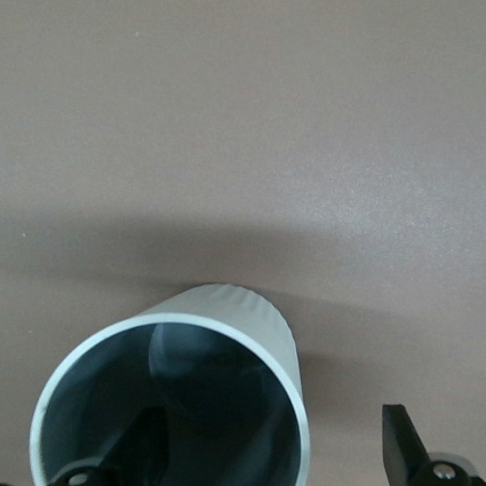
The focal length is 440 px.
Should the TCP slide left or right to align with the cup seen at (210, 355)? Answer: Left.
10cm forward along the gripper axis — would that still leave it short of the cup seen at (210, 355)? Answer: No.
